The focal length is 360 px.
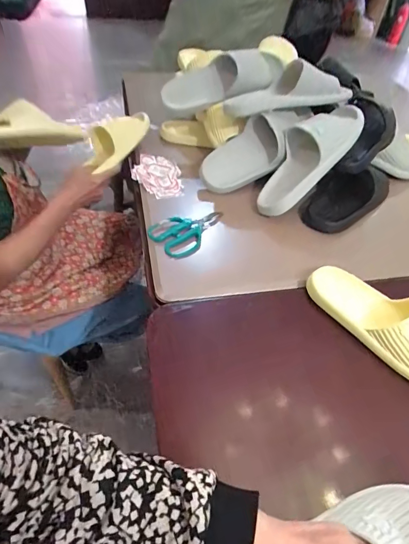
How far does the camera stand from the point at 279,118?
2.366 ft

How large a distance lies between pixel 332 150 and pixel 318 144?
0.028m

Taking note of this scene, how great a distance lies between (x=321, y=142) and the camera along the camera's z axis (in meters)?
0.674

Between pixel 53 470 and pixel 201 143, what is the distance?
796mm

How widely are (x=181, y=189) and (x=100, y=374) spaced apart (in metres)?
0.792

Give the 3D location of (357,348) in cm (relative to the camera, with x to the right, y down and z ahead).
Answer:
(23.8, 12.0, 56.5)

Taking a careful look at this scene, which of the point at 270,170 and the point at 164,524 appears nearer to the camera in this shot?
the point at 164,524

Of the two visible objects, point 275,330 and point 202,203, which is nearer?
point 275,330

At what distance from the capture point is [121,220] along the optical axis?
1084mm

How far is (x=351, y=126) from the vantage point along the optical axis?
67.7 cm

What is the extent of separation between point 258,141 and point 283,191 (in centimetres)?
15.0

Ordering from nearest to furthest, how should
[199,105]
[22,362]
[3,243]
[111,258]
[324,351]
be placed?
[324,351] → [3,243] → [199,105] → [111,258] → [22,362]

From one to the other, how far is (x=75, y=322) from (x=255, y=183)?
1.709 feet

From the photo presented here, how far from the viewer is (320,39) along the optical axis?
1.882 m

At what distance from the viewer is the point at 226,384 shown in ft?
2.111

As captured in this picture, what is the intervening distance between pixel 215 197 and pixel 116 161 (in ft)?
0.763

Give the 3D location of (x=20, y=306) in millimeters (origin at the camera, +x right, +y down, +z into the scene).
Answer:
(-407, 76, 806)

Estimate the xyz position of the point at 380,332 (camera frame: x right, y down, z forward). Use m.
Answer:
(0.239, 0.083, 0.494)

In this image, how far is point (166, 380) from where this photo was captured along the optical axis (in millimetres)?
634

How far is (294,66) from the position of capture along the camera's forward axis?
0.704 metres

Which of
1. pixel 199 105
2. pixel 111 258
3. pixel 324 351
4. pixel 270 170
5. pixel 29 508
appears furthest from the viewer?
pixel 111 258

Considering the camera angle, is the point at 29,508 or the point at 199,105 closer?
the point at 29,508

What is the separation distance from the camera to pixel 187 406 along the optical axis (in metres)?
0.657
